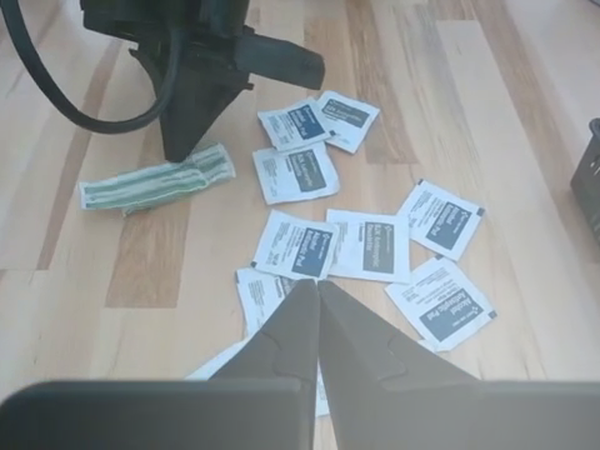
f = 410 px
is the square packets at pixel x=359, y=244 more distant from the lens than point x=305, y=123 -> No
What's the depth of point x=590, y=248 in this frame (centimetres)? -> 28.3 centimeters
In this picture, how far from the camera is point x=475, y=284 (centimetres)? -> 26.6 centimeters
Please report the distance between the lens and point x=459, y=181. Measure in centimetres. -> 30.9 centimeters
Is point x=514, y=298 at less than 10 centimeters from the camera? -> No
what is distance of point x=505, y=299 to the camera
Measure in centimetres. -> 26.2 centimeters
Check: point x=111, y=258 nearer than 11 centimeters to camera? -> No
